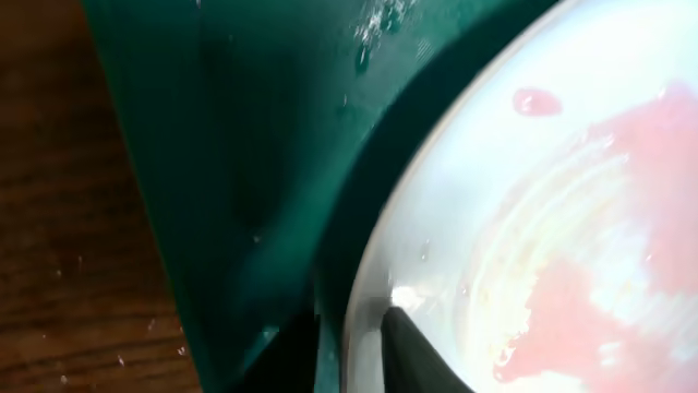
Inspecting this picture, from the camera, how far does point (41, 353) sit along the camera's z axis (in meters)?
0.094

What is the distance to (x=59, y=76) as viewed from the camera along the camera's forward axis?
0.074 meters

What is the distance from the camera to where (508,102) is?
0.084 meters

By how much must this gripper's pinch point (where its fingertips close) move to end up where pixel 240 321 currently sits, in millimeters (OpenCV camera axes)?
(-29, 0, 1)

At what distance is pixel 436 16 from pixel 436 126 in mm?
24

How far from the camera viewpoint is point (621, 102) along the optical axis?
89 millimetres

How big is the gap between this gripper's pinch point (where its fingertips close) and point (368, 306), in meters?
0.007

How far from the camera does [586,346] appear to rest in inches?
4.52

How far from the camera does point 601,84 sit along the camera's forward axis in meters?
0.087

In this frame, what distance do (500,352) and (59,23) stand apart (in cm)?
13.9

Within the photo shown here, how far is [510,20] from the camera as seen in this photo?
8.2cm

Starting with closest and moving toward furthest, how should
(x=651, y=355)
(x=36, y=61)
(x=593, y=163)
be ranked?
(x=36, y=61)
(x=593, y=163)
(x=651, y=355)

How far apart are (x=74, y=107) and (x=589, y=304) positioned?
14.8cm

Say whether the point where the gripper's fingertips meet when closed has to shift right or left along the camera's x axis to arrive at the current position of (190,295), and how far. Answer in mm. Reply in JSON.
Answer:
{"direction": "left", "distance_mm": 41}

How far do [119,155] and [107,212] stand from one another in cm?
1.5

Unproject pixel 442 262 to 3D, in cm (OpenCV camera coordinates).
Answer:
(2.4, 1.7, 9.5)

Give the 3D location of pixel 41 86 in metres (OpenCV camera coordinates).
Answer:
(-0.066, -0.024, 0.074)

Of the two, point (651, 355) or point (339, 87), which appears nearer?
point (339, 87)

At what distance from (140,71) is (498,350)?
121mm

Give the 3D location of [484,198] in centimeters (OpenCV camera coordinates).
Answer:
(3.5, 0.0, 9.2)

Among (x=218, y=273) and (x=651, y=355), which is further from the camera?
(x=651, y=355)

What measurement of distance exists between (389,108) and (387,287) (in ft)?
0.152

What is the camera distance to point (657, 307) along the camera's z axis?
0.114 metres

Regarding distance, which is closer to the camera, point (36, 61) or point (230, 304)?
point (36, 61)

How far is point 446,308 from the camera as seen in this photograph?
0.100m

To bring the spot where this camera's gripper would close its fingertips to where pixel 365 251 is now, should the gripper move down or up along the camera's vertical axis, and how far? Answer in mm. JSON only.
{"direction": "up", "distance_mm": 20}

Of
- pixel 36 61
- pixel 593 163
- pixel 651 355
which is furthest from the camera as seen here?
pixel 651 355
